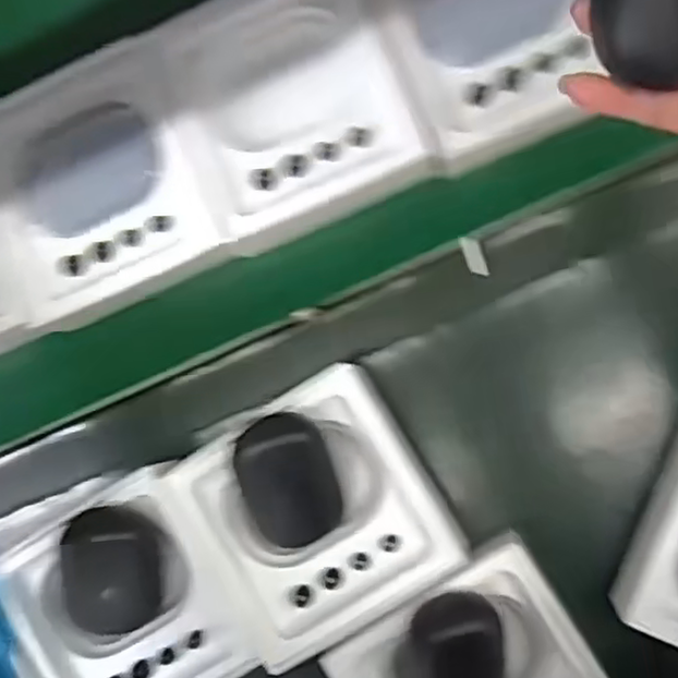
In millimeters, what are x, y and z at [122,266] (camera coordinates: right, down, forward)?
(-134, -44, 477)

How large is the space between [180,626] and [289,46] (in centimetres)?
35.9

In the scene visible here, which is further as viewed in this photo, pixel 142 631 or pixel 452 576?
pixel 142 631

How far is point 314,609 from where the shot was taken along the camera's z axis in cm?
43.0

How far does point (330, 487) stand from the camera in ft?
1.43

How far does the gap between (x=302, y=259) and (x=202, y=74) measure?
21.4 centimetres

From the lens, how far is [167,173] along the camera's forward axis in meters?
0.47

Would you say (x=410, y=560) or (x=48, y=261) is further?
(x=48, y=261)

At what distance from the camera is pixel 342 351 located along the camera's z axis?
1.624ft

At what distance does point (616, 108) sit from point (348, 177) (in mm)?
189

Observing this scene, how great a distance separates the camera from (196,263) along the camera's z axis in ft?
1.54

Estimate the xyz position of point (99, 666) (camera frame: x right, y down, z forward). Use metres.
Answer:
(-0.150, 0.206, 0.462)

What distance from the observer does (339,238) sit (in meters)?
0.65

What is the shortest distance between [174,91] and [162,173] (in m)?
0.05

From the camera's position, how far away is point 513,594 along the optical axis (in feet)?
1.36

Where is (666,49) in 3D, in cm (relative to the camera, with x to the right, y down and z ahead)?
(12.3, -10.9, 27.3)

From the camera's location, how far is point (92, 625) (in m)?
0.46

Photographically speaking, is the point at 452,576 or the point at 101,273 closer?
the point at 452,576

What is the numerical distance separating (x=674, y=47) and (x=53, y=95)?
1.230 ft

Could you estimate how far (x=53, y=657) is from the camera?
18.17 inches

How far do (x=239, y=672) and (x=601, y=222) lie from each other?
1.376ft
